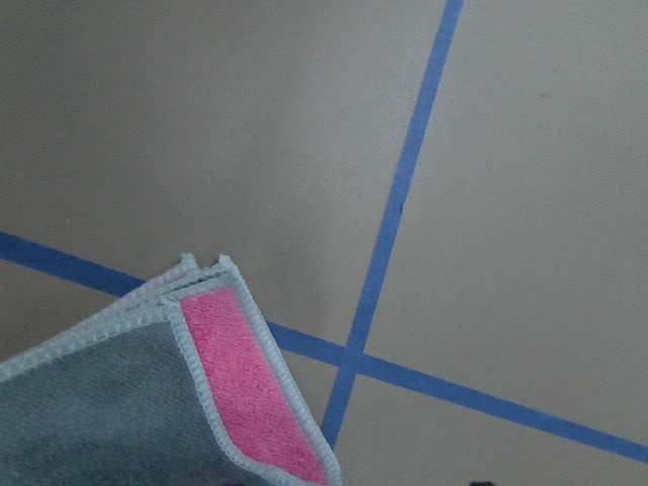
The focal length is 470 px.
So how far away from us is pixel [100, 315] in this picture?
=> 194mm
Where along the depth axis is pixel [251, 53], counting from the camera?
=> 229mm
From pixel [489, 376], how far is pixel [541, 275]?
=> 68mm
Report the depth value at pixel [519, 15].
=> 287mm
How far does the camera sit from pixel [470, 206]?
=> 264mm
How far off is pixel [88, 81] from pixel [519, 15]?
=> 247mm
Pixel [88, 81] is how far from the camera?
=> 203mm
Estimate the real-world distance between pixel [470, 206] and pixel [100, 315].
=> 195mm
